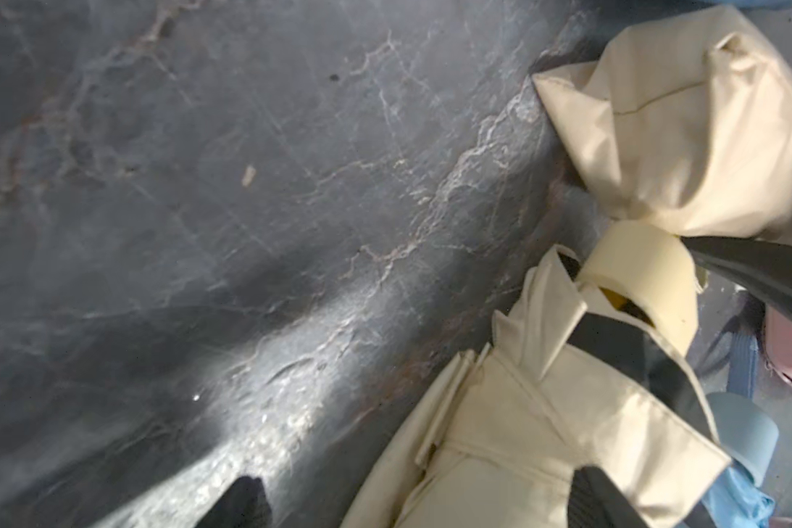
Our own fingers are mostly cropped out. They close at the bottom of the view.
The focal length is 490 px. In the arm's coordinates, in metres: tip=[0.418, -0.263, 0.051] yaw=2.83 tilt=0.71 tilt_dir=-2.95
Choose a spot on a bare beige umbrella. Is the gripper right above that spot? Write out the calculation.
Bare beige umbrella: pixel (501, 525)
Spot straight below the gripper: (334, 431)
Error right in the image ≈ 0.025 m
Error up in the image ≈ -0.017 m
Image right, in the arm's axes = (cos(yaw), sin(yaw)) = (cos(2.83), sin(2.83)) = (-0.952, 0.307)
Image up, in the arm's axes = (-sin(yaw), cos(yaw)) = (-0.307, -0.952)
Move = error right × image right + error up × image up = 0.025 × (-0.952, 0.307) + (-0.017) × (-0.307, -0.952) = (-0.019, 0.024) m
Goal = tip + move = (0.418, -0.263) + (-0.019, 0.024) = (0.399, -0.239) m
Distance to move = √((-0.019)² + 0.024²) = 0.031 m
Lined up (within 0.02 m)? 0.031 ≥ 0.02, so no
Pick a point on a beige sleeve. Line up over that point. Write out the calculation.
Beige sleeve: pixel (690, 133)
Spot straight below the gripper: (334, 431)
Error right in the image ≈ 0.095 m
Error up in the image ≈ 0.068 m
Image right, in the arm's axes = (cos(yaw), sin(yaw)) = (cos(2.83), sin(2.83)) = (-0.952, 0.307)
Image up, in the arm's axes = (-sin(yaw), cos(yaw)) = (-0.307, -0.952)
Move = error right × image right + error up × image up = 0.095 × (-0.952, 0.307) + 0.068 × (-0.307, -0.952) = (-0.111, -0.036) m
Goal = tip + move = (0.418, -0.263) + (-0.111, -0.036) = (0.307, -0.299) m
Distance to move = √((-0.111)² + (-0.036)²) = 0.117 m
Lined up before the move (within 0.02 m)? 0.117 ≥ 0.02, so no
